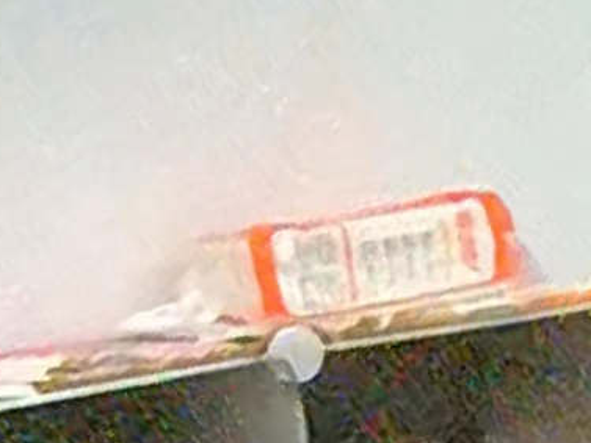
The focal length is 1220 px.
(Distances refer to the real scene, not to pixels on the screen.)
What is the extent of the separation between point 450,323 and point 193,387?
7.61 inches

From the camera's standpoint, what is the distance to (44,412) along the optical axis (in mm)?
717

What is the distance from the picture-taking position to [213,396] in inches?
30.39

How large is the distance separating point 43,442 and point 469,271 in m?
0.387

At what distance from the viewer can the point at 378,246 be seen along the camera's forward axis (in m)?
0.952

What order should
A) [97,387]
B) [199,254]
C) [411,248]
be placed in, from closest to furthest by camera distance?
[97,387] → [199,254] → [411,248]

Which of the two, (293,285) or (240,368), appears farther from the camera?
(293,285)

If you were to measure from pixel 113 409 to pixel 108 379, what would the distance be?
0.098 ft

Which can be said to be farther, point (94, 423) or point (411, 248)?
point (411, 248)

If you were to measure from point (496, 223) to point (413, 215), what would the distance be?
0.094 m

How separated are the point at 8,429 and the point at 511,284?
1.410 ft

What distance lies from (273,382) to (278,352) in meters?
0.027

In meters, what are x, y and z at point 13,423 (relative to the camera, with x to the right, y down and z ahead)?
(-0.162, 0.116, 0.712)

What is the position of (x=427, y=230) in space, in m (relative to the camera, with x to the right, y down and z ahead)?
(0.104, 0.007, 0.963)

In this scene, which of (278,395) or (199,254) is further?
(199,254)

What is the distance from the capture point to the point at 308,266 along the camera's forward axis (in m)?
0.922

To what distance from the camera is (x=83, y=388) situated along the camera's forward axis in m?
0.718

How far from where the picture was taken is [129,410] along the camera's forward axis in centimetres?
75.0

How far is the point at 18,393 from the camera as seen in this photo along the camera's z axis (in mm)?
700

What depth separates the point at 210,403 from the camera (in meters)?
0.775

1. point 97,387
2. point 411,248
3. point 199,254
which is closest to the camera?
point 97,387

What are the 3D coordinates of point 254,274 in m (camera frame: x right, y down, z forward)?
(-0.030, 0.040, 0.917)

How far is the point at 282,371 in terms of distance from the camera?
78.0 centimetres
